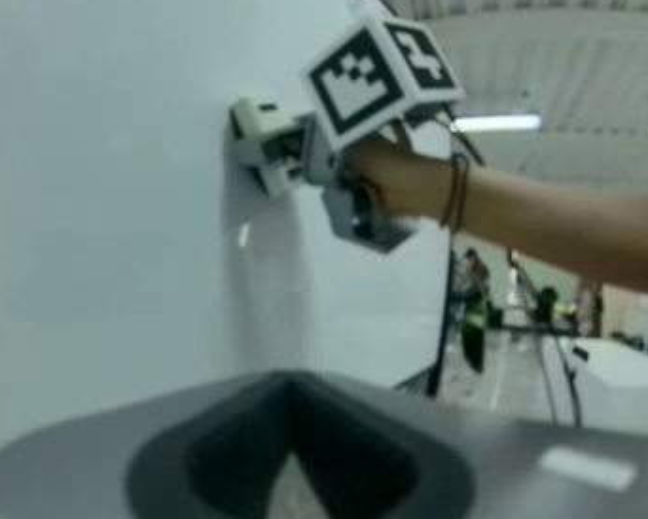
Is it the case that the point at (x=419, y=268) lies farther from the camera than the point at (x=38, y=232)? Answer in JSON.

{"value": true}

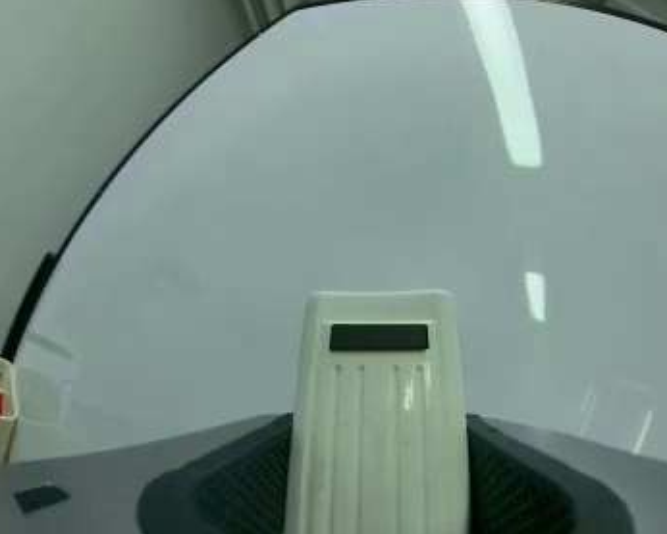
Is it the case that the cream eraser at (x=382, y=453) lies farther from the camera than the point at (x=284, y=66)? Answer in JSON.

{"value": false}

